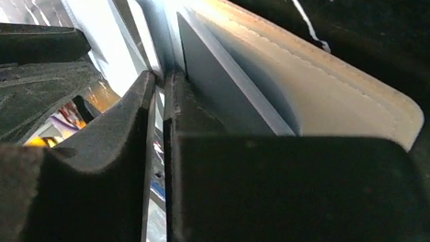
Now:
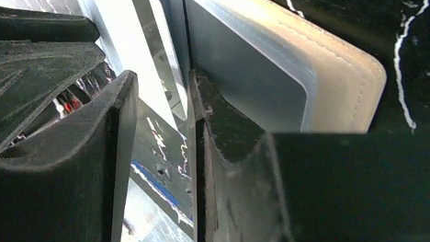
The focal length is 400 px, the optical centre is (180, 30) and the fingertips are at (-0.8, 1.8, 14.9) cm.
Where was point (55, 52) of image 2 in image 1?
[45, 76]
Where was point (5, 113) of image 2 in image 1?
out of view
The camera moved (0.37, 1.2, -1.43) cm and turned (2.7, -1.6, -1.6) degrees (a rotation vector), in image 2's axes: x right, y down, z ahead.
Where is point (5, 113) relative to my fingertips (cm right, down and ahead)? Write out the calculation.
In image 1: out of view, so can't triangulate
Depth ≈ 18.5 cm
Right of the camera = (x - centre x) * depth / focal length = (5 - 180) * 18.5 / 400 = -8.1 cm
Down from the camera = (y - centre y) * depth / focal length = (113 - 30) * 18.5 / 400 = 3.8 cm
Offset = (right, down, depth) - fingertips = (-8.1, 3.8, 18.5) - (-0.8, 1.8, 14.9) = (-7.3, 2.0, 3.6) cm
If I closed now, would that point be between the fingertips? no
